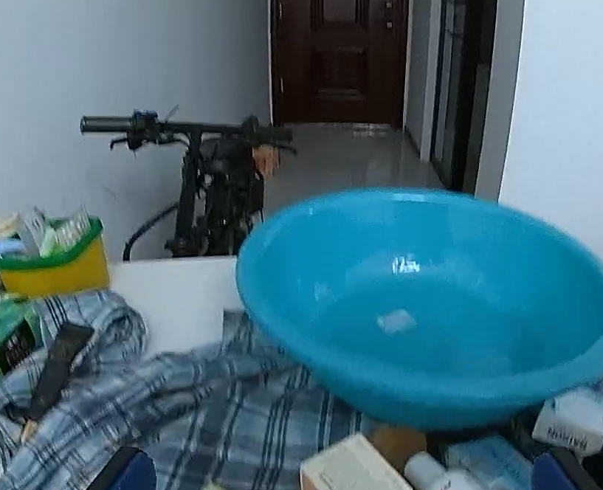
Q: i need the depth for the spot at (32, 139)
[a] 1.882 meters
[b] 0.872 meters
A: [b]
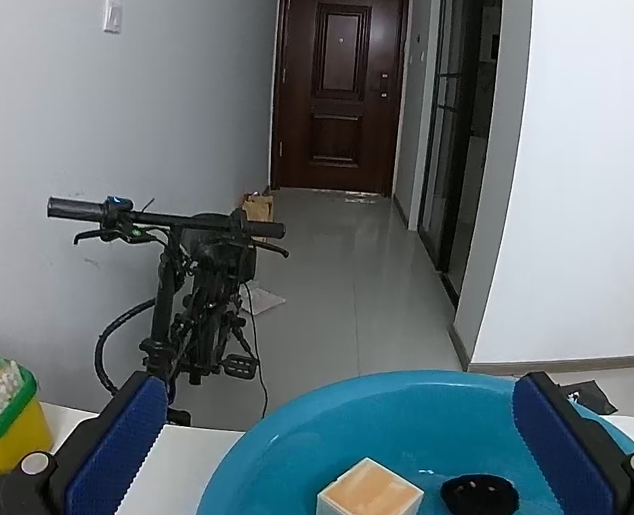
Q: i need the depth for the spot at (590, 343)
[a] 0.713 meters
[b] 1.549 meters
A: [b]
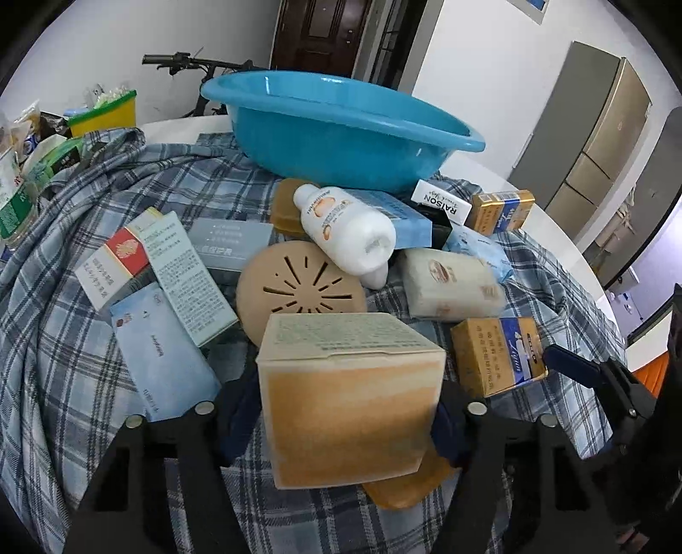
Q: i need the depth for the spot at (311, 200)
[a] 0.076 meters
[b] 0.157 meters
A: [b]
